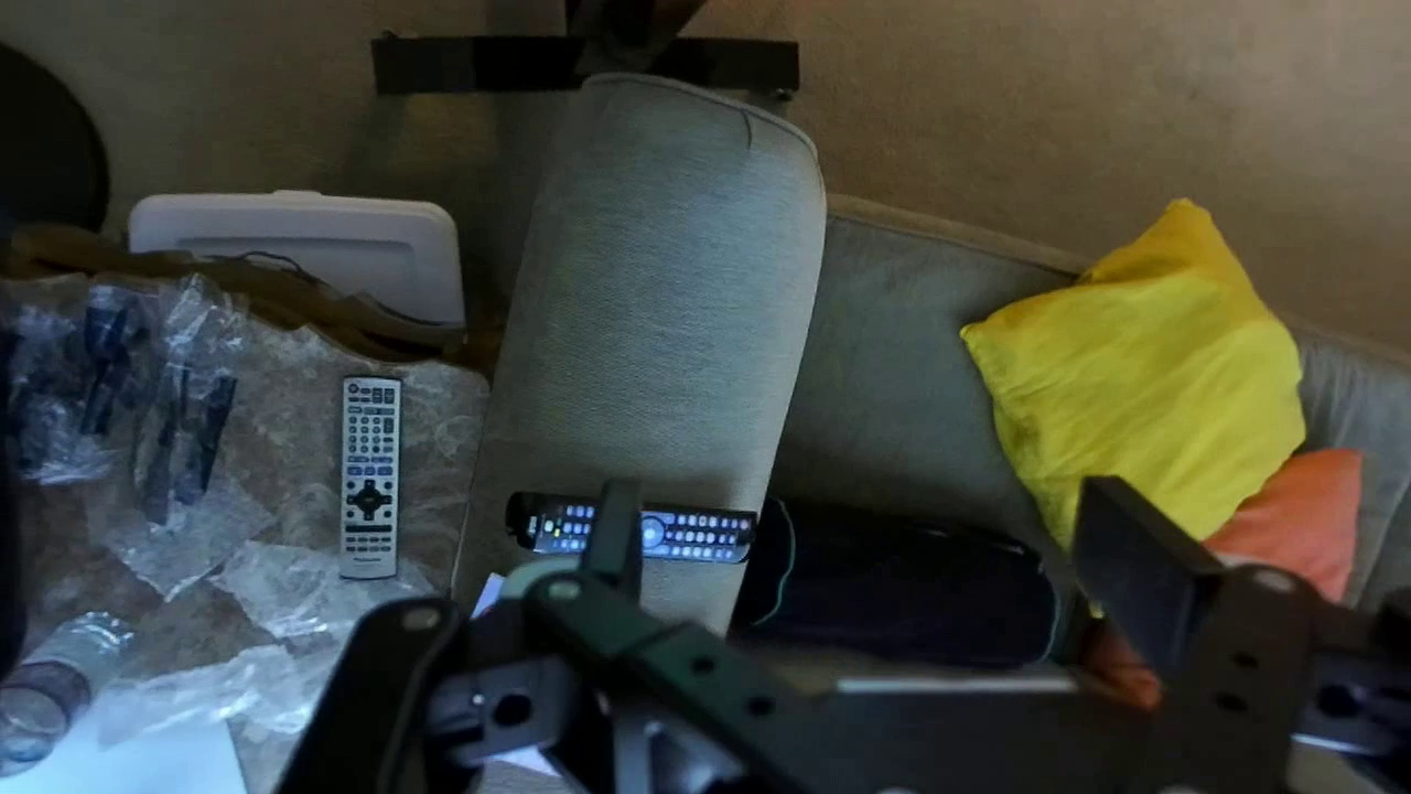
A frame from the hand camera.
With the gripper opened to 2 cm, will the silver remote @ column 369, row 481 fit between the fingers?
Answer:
no
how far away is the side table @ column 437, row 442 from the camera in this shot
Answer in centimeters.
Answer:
roughly 79.0 cm
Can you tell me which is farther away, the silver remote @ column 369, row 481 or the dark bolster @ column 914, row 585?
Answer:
the dark bolster
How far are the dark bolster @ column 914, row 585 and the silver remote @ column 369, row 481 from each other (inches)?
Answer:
roughly 23.3 in
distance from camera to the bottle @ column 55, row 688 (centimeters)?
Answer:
roughly 64.3 cm
